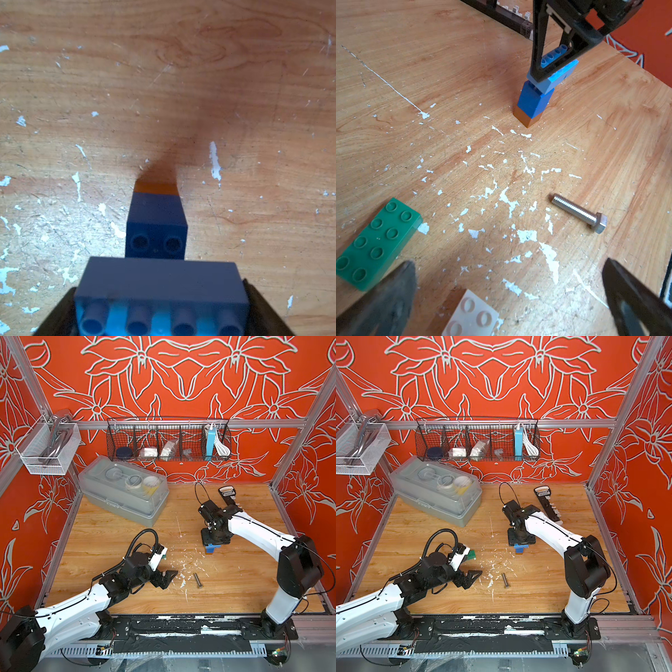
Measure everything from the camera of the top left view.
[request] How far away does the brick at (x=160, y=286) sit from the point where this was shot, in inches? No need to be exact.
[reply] 3 in.
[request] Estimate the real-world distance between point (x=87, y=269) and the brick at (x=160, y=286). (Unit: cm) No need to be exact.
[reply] 3 cm.
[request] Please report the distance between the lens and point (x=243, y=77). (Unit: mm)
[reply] 158 mm.
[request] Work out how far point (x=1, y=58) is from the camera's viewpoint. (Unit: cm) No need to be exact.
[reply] 15 cm.
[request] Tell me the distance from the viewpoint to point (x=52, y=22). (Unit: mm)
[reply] 142 mm.
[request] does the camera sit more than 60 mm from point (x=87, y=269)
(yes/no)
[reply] Yes.
